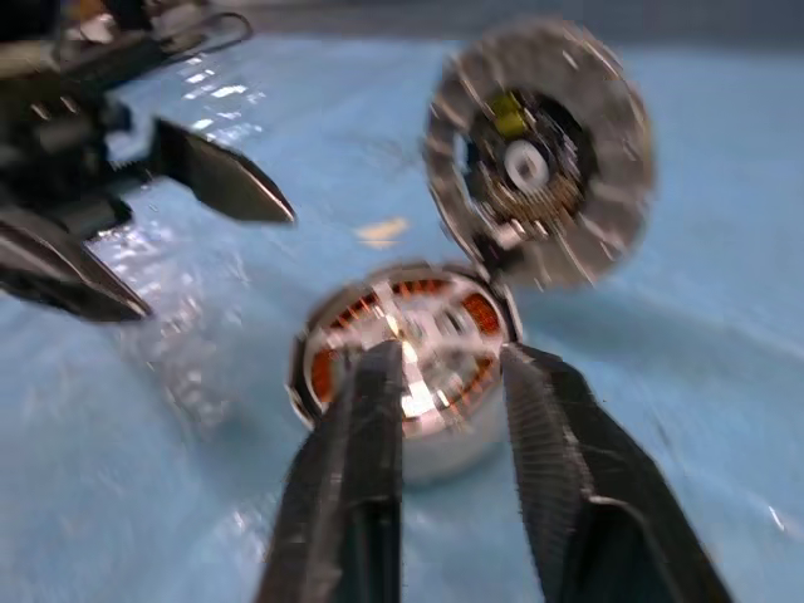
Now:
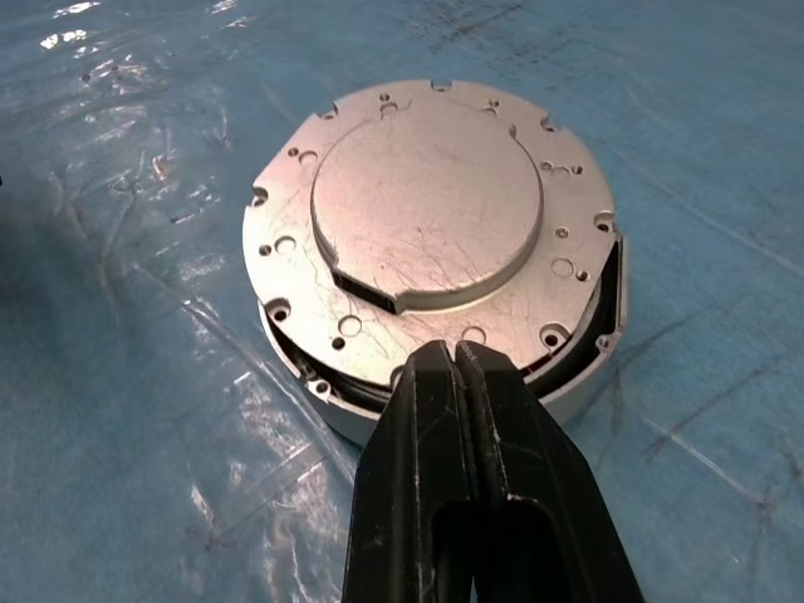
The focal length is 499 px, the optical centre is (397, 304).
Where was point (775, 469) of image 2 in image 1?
[650, 436]
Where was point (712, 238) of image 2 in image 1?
[599, 287]
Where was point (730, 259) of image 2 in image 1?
[612, 300]
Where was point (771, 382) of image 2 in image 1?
[645, 379]
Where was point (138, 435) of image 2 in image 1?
[215, 501]
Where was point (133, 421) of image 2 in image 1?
[209, 492]
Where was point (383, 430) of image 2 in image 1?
on the gripper
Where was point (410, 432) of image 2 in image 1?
on the gripper
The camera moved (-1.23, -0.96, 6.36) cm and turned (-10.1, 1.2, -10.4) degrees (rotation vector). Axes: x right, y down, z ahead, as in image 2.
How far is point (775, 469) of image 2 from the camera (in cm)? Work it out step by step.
Same point in image 1: (650, 436)
Lens distortion: small
Corrected for the turn = (650, 436) rotated by (10.1, -1.2, 10.4) degrees = (609, 385)
Shift in x = 609 - 775 = -166 px
Pixels from centre = 609 - 397 = 212 px
Depth = (focal length * move right - pixels from centre * move ahead) / shift = (499 * (-1.23) - 212 * 6.36) / (-166) = (-613.77 - 1348.32) / (-166) = -1962.09 / (-166) = 11.8 cm
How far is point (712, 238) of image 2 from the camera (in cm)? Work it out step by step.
Same point in image 1: (599, 287)
Lens distortion: small
Corrected for the turn = (599, 287) rotated by (10.1, -1.2, 10.4) degrees = (598, 235)
Shift in x = 598 - 712 = -114 px
Pixels from centre = 598 - 397 = 201 px
Depth = (focal length * move right - pixels from centre * move ahead) / shift = (499 * (-1.23) - 201 * 6.36) / (-114) = (-613.77 - 1278.36) / (-114) = -1892.13 / (-114) = 16.6 cm
